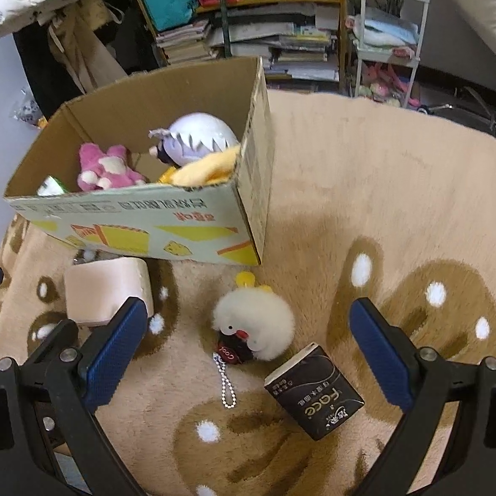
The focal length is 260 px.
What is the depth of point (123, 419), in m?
0.175
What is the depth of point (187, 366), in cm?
19.4
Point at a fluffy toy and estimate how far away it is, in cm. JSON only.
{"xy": [254, 321], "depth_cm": 17.2}
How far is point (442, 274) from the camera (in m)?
0.185
